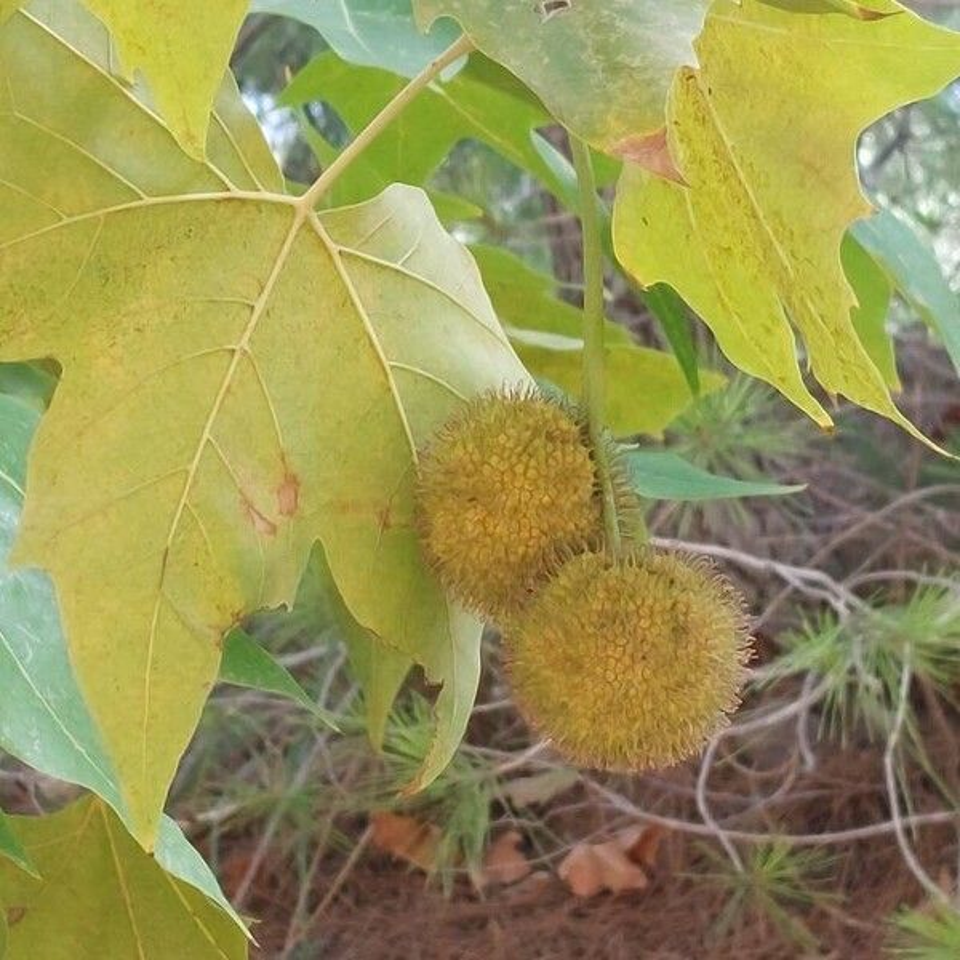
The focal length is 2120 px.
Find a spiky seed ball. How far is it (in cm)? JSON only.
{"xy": [629, 658], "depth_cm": 24.8}
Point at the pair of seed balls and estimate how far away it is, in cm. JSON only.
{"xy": [572, 592], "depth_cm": 24.6}
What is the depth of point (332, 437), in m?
0.253
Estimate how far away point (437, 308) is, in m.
0.265
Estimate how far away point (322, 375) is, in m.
0.253
